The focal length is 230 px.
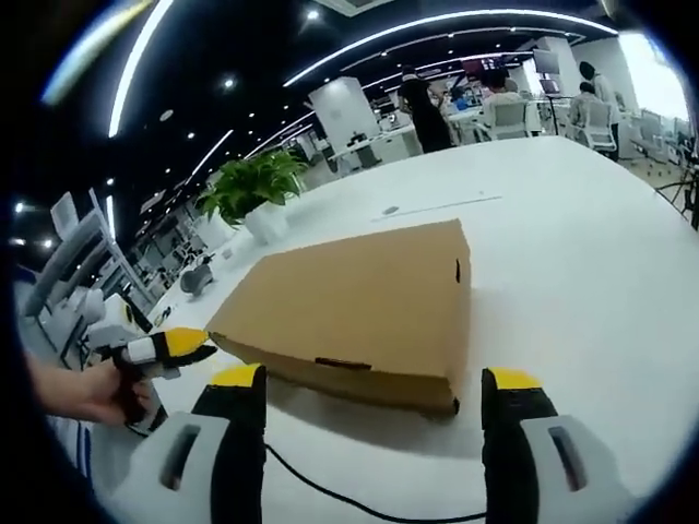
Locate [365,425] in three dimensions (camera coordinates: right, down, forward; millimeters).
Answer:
(-2, 140, 170)

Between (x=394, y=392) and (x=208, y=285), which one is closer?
(x=394, y=392)

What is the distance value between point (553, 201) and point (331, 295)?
1.347ft

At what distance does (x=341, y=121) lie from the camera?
475.7 centimetres

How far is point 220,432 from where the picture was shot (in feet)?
0.160

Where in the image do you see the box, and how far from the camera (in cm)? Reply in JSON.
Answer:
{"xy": [360, 306], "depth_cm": 15.9}

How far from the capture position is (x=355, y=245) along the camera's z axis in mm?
235

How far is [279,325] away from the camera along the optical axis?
0.180 metres

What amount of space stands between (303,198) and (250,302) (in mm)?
1007

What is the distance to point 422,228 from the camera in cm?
21.0

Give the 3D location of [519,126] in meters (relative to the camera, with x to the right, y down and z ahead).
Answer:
(1.503, -1.401, 1.589)

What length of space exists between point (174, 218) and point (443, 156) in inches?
287.78

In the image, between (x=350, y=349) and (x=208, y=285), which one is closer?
(x=350, y=349)

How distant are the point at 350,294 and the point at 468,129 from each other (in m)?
3.032

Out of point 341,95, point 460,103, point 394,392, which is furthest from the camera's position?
point 341,95

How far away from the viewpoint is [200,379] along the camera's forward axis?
0.979 ft

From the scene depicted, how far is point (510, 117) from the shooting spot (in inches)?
59.48

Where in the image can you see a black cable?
[350, 501]

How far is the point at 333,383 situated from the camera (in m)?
0.156
